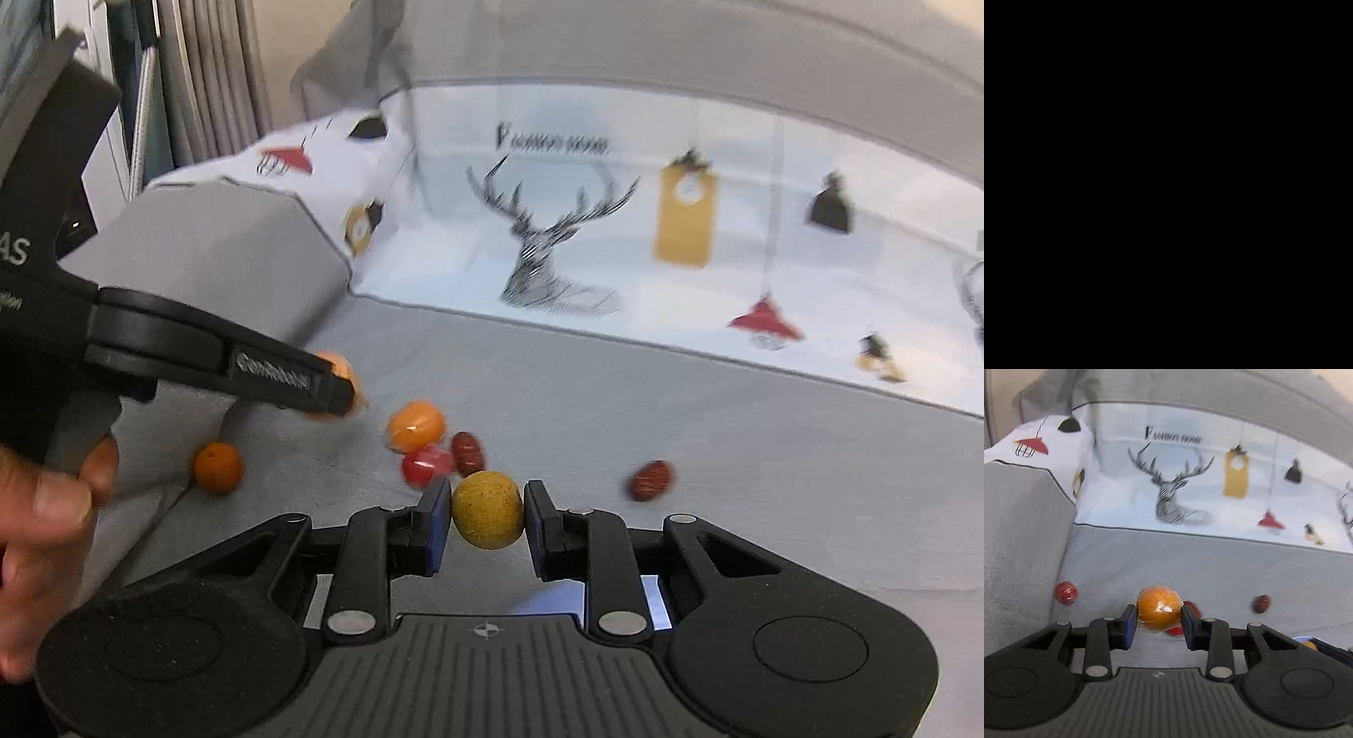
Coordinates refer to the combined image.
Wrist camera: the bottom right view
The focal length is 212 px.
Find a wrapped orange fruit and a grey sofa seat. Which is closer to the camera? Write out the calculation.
Wrapped orange fruit: pixel (1160, 609), depth ≈ 15.5 cm
Grey sofa seat: pixel (1251, 573), depth ≈ 35.8 cm
Compare the depths: 15.5 < 35.8
Answer: wrapped orange fruit
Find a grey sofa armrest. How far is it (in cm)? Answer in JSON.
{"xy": [996, 545], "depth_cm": 17.6}
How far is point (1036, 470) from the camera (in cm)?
25.3
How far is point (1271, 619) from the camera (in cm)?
29.9
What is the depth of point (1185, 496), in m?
0.46
